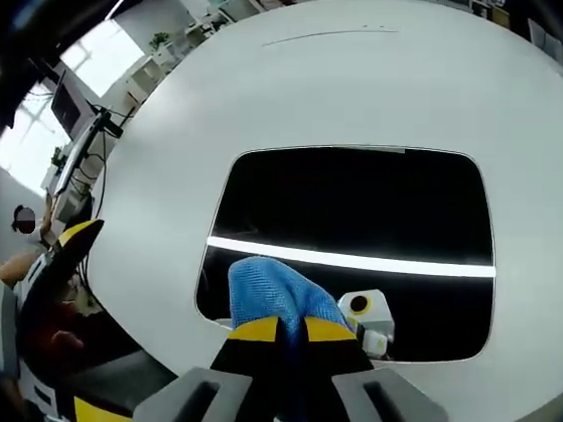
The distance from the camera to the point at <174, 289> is 17.4cm.
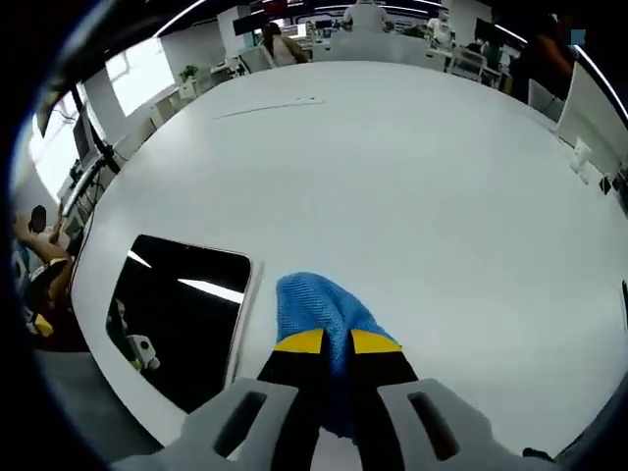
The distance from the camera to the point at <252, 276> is 16.0cm.
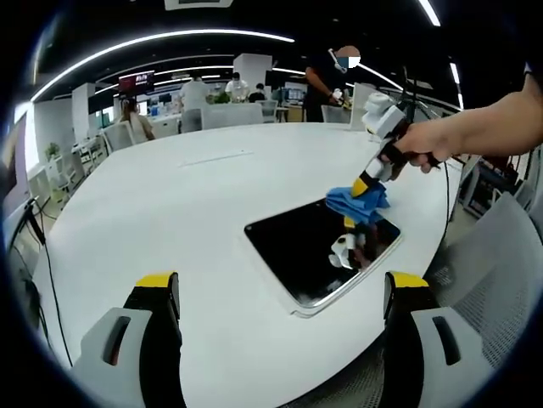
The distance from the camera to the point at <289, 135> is 94.7cm.
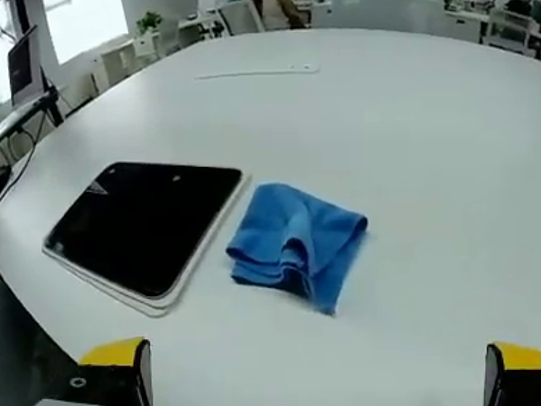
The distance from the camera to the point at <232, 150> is 33.7cm.
